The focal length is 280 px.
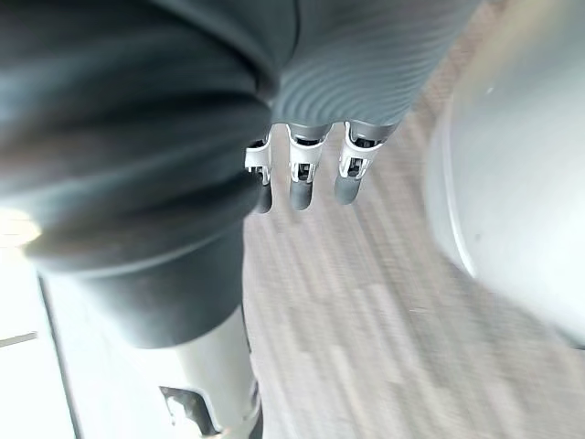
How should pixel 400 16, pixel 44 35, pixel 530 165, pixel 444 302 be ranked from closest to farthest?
pixel 44 35
pixel 400 16
pixel 530 165
pixel 444 302

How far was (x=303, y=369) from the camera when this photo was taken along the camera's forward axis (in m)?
0.817

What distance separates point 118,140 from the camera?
0.043 m

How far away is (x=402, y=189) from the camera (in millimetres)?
606

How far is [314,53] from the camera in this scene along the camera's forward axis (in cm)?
6.5

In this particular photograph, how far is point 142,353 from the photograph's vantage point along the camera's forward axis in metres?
0.065

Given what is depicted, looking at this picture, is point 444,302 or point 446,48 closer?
point 446,48

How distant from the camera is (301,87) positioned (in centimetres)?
7.6

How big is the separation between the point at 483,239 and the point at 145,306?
0.232m

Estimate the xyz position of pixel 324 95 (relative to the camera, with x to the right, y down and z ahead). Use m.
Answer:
(0.012, -0.040, 0.082)

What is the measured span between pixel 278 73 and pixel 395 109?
6.1cm

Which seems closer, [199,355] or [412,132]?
[199,355]

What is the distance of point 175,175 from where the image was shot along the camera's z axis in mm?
51

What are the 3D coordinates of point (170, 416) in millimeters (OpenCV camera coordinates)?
(-30, 49, 72)

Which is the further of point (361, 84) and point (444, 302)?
point (444, 302)

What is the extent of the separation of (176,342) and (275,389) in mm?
954

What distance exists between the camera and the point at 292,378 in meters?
0.843

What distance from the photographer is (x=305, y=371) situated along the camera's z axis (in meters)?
0.813

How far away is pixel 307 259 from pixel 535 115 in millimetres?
632

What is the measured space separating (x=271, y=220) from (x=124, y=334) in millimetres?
785

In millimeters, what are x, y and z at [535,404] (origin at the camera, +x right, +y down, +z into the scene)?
(458, 318, 493)

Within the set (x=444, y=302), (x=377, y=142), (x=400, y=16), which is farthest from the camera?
(x=444, y=302)

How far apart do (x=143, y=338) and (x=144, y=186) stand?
0.036m
